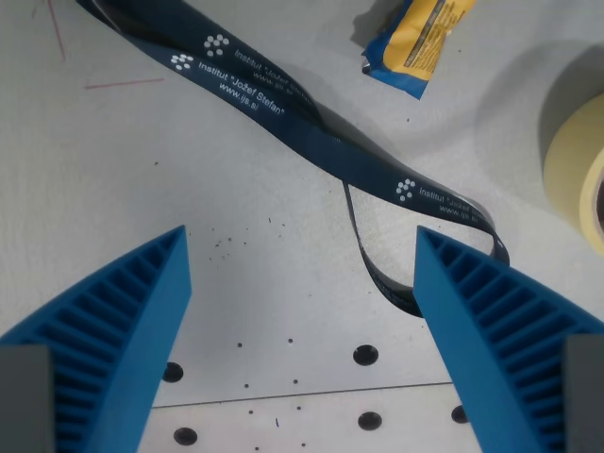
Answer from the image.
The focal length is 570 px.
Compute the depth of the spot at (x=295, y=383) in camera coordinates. 16.4 inches
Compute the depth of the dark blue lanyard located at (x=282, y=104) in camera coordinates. 12.5 inches
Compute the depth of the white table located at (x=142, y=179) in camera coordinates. 13.7 inches
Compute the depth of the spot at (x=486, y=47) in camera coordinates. 12.6 inches
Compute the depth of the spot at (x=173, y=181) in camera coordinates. 13.7 inches
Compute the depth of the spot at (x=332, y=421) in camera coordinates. 17.0 inches
